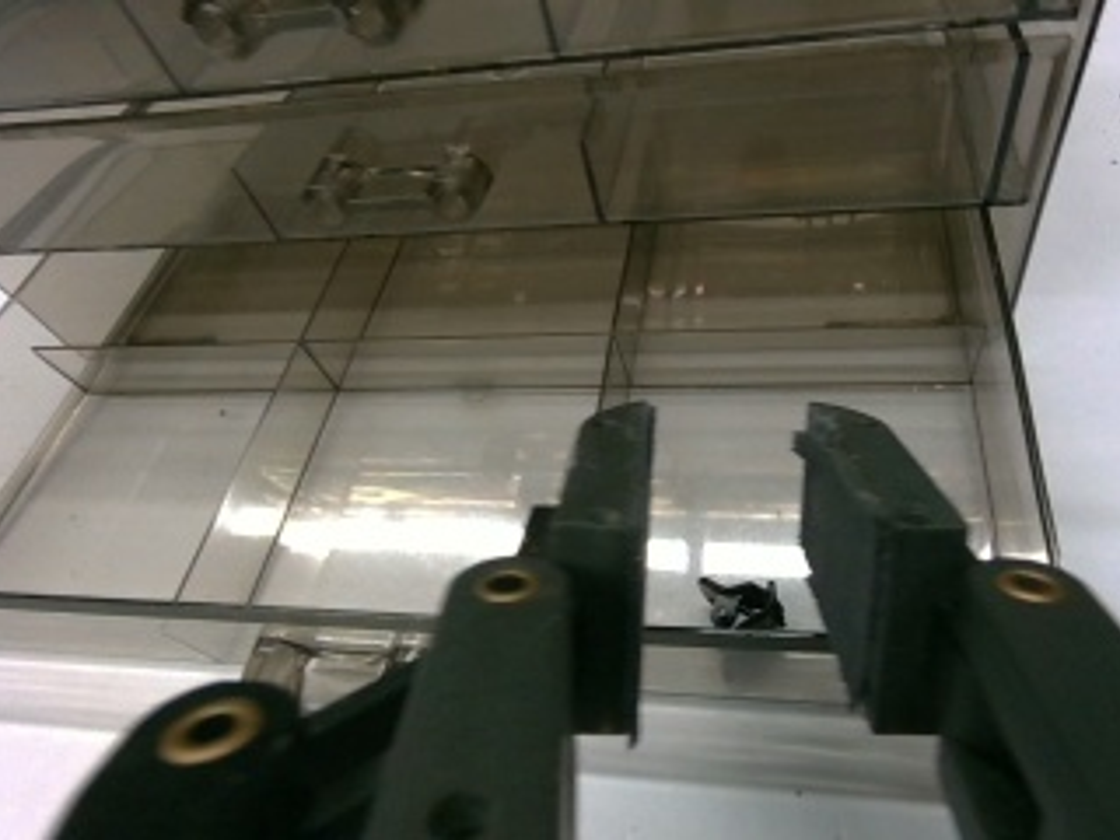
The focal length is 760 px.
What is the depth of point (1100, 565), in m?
0.136
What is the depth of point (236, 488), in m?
0.172
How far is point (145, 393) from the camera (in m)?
0.195
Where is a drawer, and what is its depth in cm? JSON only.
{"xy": [883, 124], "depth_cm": 13.0}
